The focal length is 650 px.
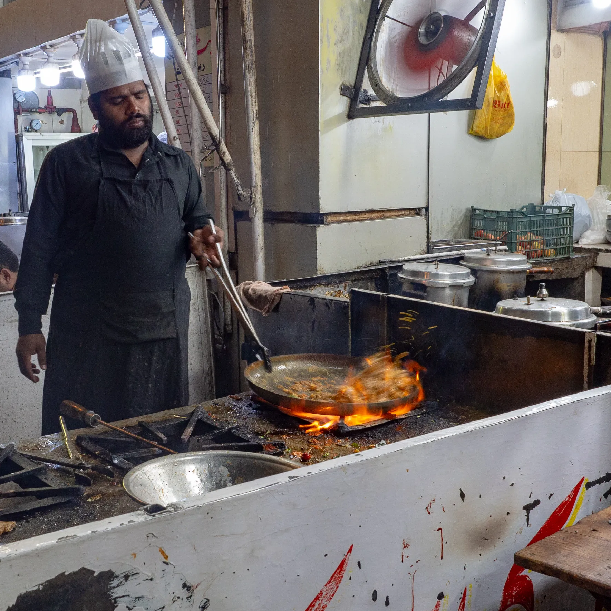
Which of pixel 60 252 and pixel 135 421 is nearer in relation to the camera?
pixel 135 421

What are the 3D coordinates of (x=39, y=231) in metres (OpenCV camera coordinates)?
(-0.96, -0.27, 2.34)

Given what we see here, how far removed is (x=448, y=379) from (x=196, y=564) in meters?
1.48

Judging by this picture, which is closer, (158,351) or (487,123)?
(158,351)

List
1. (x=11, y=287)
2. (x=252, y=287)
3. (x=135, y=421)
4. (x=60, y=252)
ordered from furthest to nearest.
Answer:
1. (x=11, y=287)
2. (x=252, y=287)
3. (x=60, y=252)
4. (x=135, y=421)

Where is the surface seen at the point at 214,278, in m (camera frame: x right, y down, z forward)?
(-0.60, -0.18, 4.24)

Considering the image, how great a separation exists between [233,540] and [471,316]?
4.53ft

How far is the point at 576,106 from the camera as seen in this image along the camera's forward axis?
521 cm

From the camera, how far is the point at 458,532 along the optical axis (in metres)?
1.35

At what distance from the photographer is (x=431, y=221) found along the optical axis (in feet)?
14.0

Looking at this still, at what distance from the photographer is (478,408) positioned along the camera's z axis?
7.22 ft

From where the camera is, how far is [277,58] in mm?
3816

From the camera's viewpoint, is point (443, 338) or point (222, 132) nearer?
point (443, 338)

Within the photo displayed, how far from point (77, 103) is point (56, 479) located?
968 centimetres

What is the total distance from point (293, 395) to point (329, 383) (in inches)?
11.6

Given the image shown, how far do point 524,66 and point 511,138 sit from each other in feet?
1.68

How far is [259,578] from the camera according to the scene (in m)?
1.10

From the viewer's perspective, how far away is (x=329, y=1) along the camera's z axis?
3.55 metres

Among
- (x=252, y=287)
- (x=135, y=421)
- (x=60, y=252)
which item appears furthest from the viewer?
(x=252, y=287)

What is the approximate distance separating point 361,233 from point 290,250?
1.43 ft

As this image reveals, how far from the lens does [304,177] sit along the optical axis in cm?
375

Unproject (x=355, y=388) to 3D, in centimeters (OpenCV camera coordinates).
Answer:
(17, 28, 220)

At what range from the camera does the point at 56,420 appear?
2.49 meters
